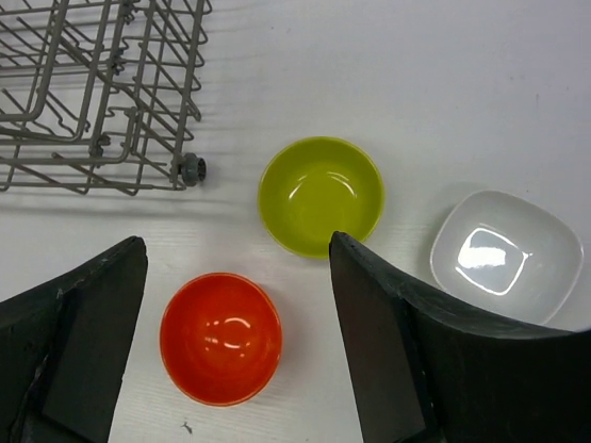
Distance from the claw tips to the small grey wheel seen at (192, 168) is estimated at 288 mm.
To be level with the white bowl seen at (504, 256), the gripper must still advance 110 mm.
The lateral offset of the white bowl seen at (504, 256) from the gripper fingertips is 228 mm right.
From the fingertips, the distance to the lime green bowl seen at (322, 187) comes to 283 mm.
